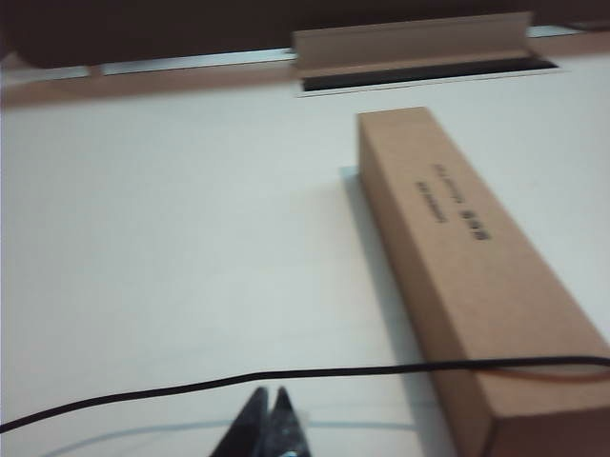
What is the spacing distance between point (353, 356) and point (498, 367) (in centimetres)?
10.1

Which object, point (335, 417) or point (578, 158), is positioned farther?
point (578, 158)

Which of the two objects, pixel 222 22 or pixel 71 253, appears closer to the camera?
pixel 71 253

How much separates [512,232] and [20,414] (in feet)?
1.008

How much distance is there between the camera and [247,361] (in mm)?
273

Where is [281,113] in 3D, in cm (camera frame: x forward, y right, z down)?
(55.6, -4.0, -14.9)

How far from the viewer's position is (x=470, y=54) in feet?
2.261

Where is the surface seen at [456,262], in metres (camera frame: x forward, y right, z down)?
(0.240, 0.079, 0.018)

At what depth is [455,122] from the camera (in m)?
0.515

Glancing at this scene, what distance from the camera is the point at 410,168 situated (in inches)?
12.43

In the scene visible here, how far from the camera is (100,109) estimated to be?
1.934 ft

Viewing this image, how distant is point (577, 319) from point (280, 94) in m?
0.490

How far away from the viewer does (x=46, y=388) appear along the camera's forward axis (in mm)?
264

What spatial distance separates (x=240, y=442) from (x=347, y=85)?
59.6 centimetres

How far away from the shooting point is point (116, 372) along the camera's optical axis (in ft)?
0.890

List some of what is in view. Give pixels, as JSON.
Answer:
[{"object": "charging cable", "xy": [315, 374]}]

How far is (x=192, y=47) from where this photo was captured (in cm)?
66.8

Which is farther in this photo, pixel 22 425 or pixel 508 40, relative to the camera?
pixel 508 40
